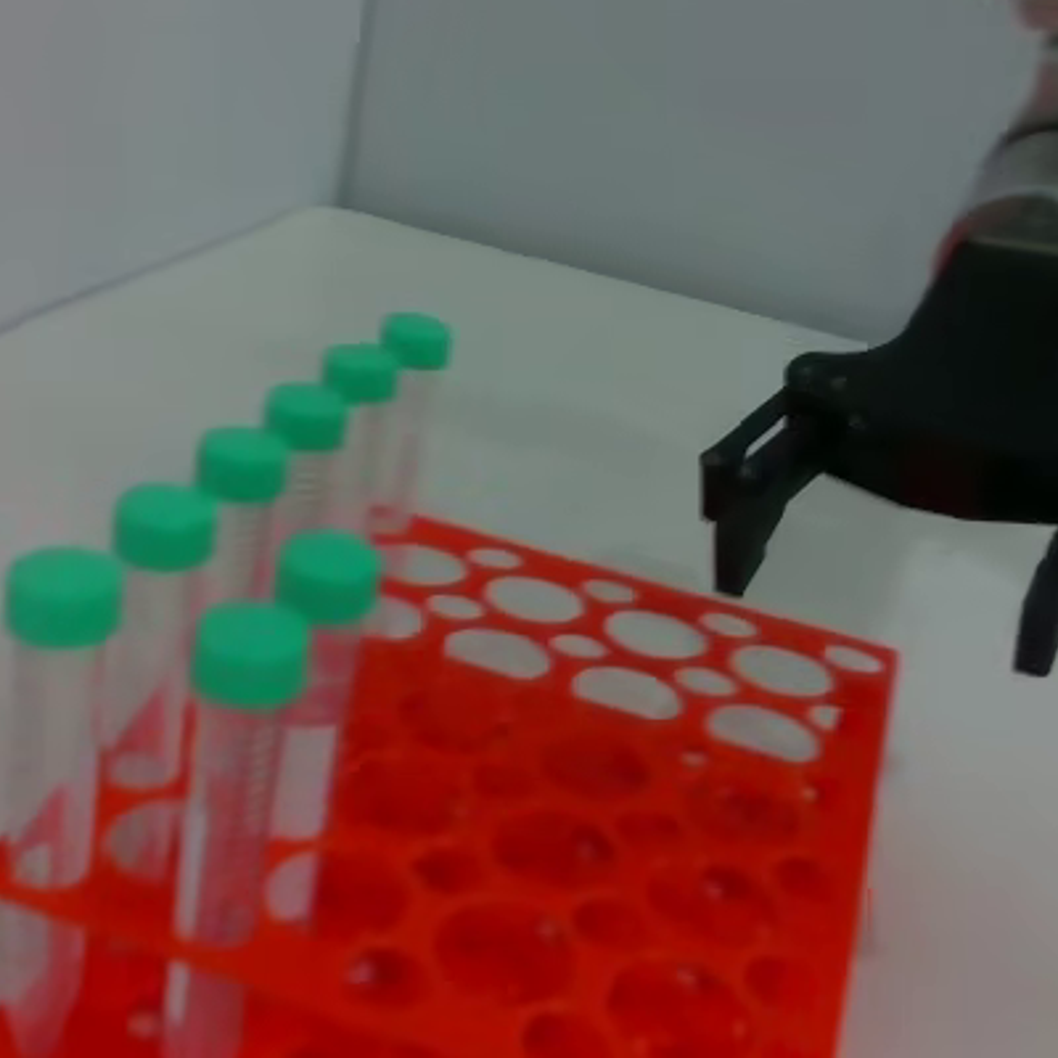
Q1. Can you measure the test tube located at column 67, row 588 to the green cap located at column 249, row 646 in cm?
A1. About 3.7 centimetres.

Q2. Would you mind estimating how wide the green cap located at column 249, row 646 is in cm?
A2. About 2.0 centimetres.

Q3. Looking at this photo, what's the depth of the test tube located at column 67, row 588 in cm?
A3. About 29.5 centimetres.

